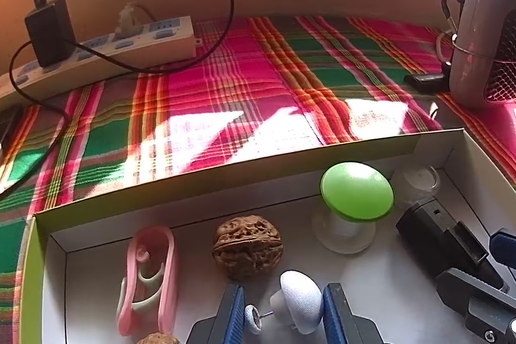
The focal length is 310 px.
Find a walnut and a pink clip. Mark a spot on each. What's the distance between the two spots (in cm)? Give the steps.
Walnut: at (248, 247), depth ≈ 12.4 cm
Pink clip: at (148, 285), depth ≈ 12.1 cm
Gap in the image plane ≈ 4.6 cm
Depth gap = 12.4 − 12.1 = 0.3 cm
Straight-line distance = √(gap in the image plane² + depth gap²) = √(4.6² + 0.3²) = 4.6 cm
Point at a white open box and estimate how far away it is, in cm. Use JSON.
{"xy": [475, 154], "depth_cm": 16.0}
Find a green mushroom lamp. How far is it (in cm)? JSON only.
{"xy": [356, 194], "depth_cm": 13.2}
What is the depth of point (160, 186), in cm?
12.8
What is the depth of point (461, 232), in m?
0.136
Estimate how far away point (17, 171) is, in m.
0.174
